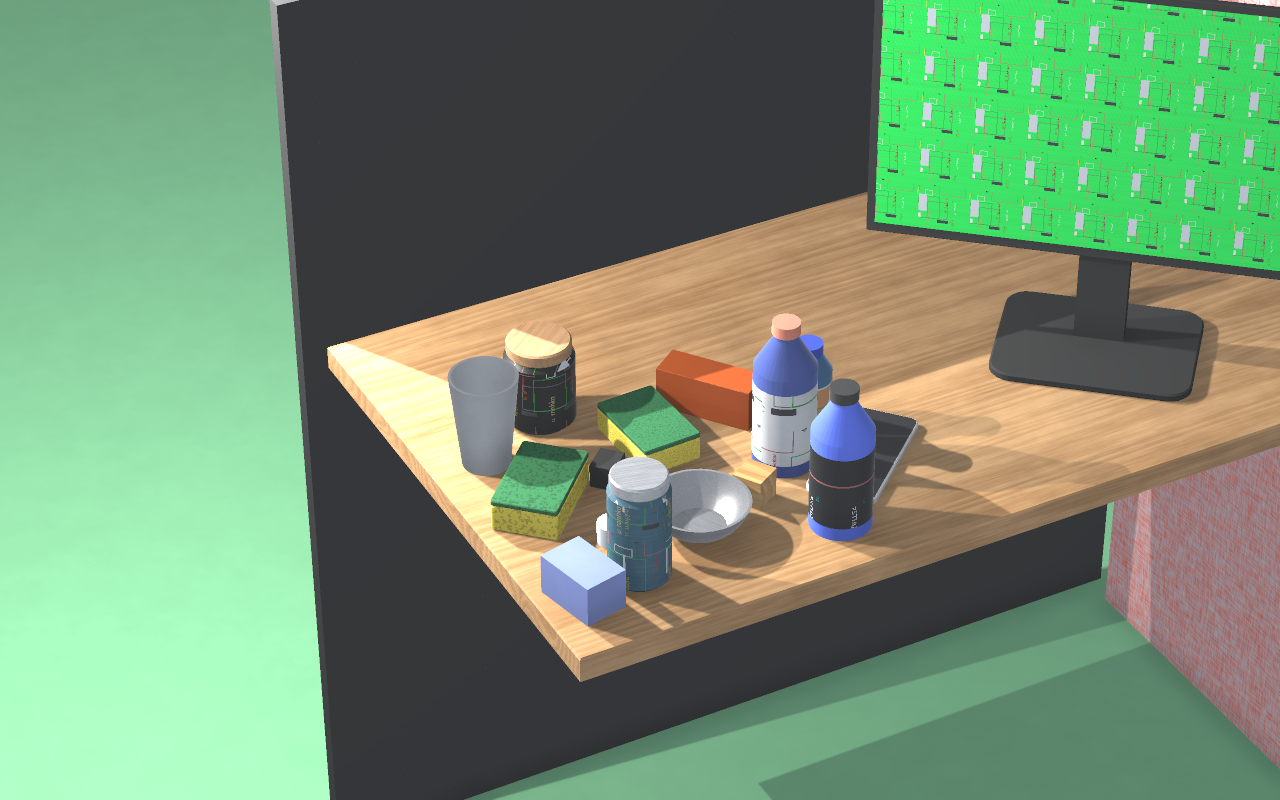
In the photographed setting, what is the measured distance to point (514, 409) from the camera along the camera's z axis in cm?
358.4

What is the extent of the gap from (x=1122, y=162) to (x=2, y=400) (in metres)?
2.037

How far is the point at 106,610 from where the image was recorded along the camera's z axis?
4.667 metres

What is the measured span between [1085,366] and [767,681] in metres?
0.907

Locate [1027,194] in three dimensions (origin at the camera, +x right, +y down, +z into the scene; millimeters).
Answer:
(414, -220, 3704)

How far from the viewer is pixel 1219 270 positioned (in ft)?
12.145

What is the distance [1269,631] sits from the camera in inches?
170.11

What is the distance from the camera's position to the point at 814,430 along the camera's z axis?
3.470m

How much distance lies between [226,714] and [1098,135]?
1489 millimetres

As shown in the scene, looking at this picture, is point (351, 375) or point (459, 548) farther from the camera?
point (459, 548)

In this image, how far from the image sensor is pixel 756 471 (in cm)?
356.2

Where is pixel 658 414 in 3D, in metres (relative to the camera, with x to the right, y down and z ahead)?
(0.019, 0.015, 3.645)

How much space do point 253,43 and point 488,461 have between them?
2489 millimetres

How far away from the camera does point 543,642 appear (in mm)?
4275

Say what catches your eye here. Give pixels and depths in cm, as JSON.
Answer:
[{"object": "bowl", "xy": [707, 504], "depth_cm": 356.0}, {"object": "sponge", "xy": [649, 427], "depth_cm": 362.5}]

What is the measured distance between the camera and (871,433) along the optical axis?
346.5cm

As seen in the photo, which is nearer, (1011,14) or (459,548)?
(1011,14)

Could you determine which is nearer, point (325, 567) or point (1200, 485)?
point (325, 567)
